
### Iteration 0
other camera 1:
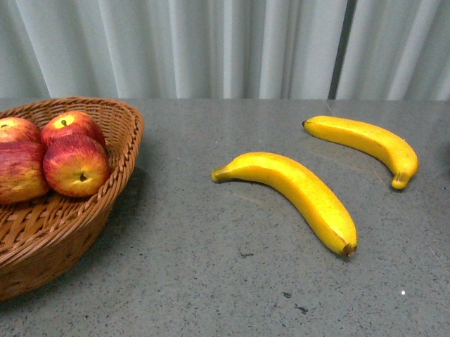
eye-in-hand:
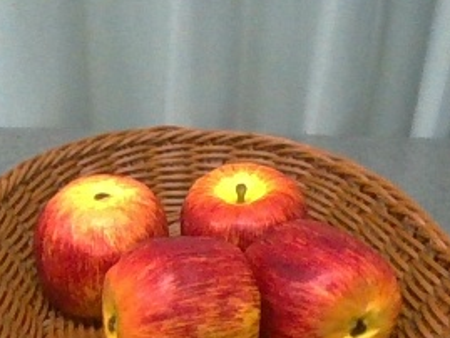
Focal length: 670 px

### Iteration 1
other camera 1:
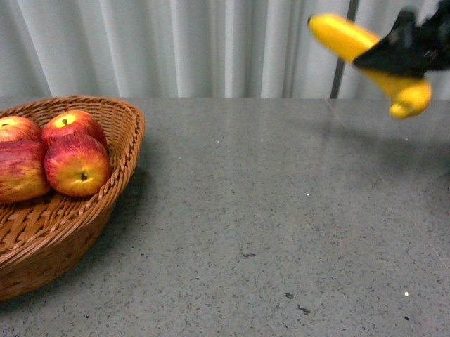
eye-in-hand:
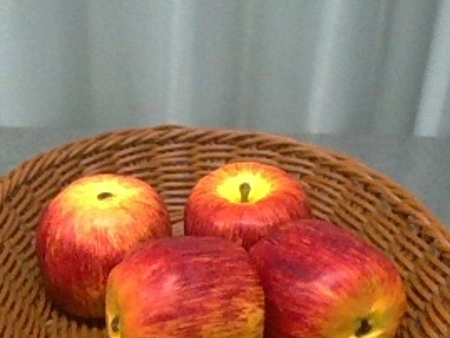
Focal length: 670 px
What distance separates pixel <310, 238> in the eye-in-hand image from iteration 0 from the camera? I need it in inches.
11.7
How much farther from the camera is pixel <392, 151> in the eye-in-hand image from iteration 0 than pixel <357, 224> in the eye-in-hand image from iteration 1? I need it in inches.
10.0
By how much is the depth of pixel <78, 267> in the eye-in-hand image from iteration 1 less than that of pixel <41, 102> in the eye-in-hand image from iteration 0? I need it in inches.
13.1
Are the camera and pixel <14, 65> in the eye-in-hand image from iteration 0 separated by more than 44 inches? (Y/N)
N.
